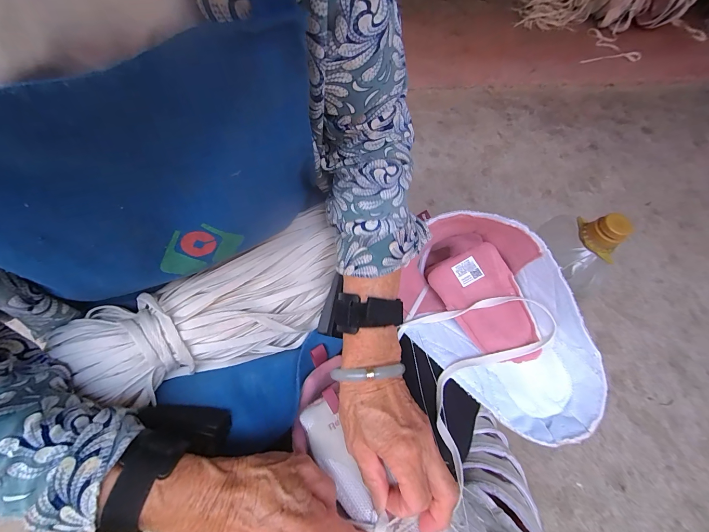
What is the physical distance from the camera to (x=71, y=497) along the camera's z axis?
0.184 m

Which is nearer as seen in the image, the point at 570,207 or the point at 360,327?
the point at 360,327

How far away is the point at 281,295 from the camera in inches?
12.49

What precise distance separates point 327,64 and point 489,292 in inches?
10.39

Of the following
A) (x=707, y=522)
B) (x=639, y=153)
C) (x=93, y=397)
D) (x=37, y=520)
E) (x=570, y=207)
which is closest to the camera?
(x=37, y=520)

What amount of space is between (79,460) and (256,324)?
0.484 feet

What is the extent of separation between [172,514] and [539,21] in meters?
2.015

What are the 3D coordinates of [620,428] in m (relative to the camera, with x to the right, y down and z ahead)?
(0.571, 0.350, 0.669)

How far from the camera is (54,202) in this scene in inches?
6.48

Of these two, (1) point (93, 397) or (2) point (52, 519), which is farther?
(1) point (93, 397)

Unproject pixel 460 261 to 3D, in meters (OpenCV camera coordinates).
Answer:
(0.121, -0.006, 0.354)

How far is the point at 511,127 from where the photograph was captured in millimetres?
1066

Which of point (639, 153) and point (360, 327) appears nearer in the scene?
point (360, 327)

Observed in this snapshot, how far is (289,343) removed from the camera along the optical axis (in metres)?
0.349

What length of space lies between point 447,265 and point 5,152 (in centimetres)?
34.2

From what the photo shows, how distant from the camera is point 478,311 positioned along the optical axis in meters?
0.331

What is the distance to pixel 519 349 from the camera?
30.6cm

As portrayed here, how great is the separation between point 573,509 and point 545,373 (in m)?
0.523

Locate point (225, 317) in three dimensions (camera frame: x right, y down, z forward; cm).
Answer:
(-11.8, 4.7, 28.5)

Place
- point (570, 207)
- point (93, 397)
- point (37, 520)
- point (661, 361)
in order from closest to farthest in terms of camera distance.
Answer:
point (37, 520)
point (93, 397)
point (661, 361)
point (570, 207)

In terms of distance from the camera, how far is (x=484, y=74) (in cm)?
124.0

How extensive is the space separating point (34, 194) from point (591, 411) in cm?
41.3

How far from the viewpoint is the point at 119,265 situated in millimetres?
220
